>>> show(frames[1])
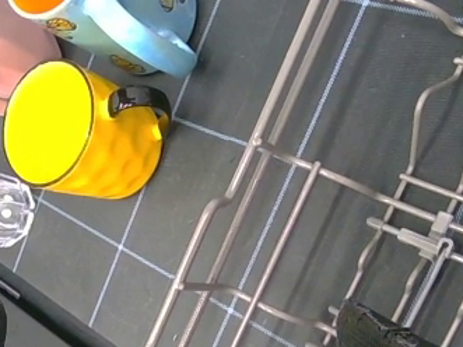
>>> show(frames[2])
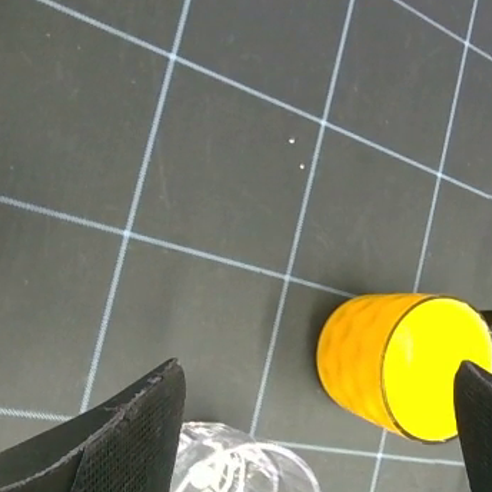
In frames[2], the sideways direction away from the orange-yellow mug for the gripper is left.
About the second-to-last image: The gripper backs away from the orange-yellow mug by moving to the right.
